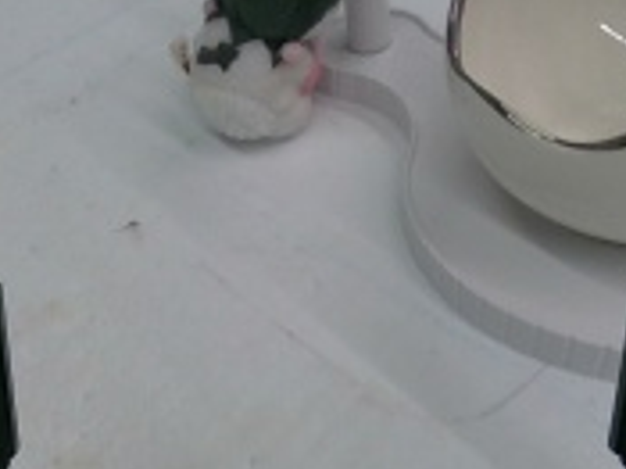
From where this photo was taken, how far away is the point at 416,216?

28.9 centimetres

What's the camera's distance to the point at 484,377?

24.9 centimetres

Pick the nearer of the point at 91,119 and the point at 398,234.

the point at 398,234

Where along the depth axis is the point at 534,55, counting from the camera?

29.5 centimetres

